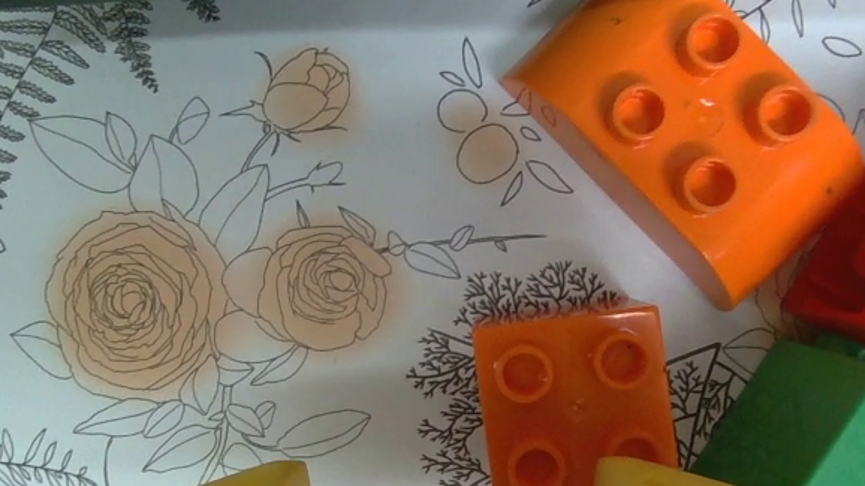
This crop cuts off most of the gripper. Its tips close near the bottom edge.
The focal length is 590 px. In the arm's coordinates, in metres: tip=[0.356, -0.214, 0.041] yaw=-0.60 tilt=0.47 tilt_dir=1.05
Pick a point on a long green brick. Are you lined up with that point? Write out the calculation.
Long green brick: pixel (819, 434)
Where the gripper would land: (459, 441)
Gap right in the picture ≈ 0.056 m
Gap up in the picture ≈ 0.009 m
Picture right, in the arm's axes = (cos(yaw), sin(yaw)) = (cos(-0.60), sin(-0.60)) = (0.825, -0.565)
Picture up, in the arm's axes = (-sin(yaw), cos(yaw)) = (0.565, 0.825)
Move = gap right × picture right + gap up × picture up = 0.056 × (0.825, -0.565) + 0.009 × (0.565, 0.825) = (0.051, -0.024) m
Target = tip + move = (0.356, -0.214) + (0.051, -0.024) = (0.407, -0.238) m
Distance to move = √(0.051² + (-0.024)²) = 0.056 m
Lined up (within 0.02 m)? 0.056 ≥ 0.02, so no
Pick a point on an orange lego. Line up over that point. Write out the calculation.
Orange lego: pixel (573, 386)
Where the gripper would land: (459, 441)
Gap right in the picture ≈ 0.020 m
Gap up in the picture ≈ 0.015 m
Picture right, in the arm's axes = (cos(yaw), sin(yaw)) = (cos(-0.60), sin(-0.60)) = (0.825, -0.565)
Picture up, in the arm's axes = (-sin(yaw), cos(yaw)) = (0.565, 0.825)
Move = gap right × picture right + gap up × picture up = 0.020 × (0.825, -0.565) + 0.015 × (0.565, 0.825) = (0.025, 0.001) m
Target = tip + move = (0.356, -0.214) + (0.025, 0.001) = (0.381, -0.213) m
Distance to move = √(0.025² + 0.001²) = 0.025 m
Lined up to begin with (within 0.02 m)? 0.025 ≥ 0.02, so no
